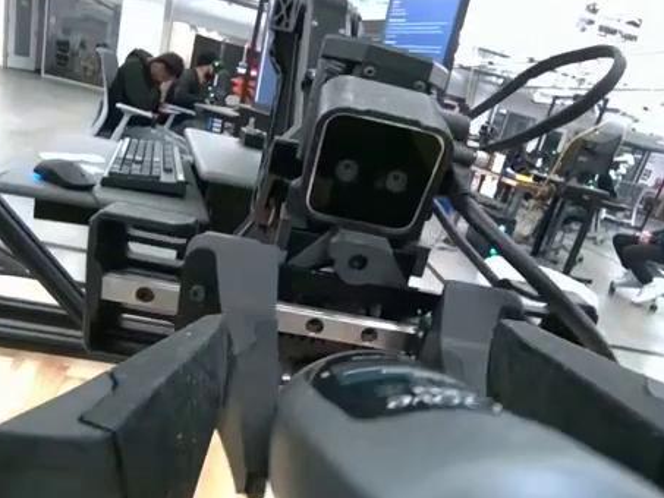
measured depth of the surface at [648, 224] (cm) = 529
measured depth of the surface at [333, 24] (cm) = 39
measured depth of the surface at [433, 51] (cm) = 80
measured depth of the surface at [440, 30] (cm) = 78
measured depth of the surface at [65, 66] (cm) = 562
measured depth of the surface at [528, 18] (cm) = 508
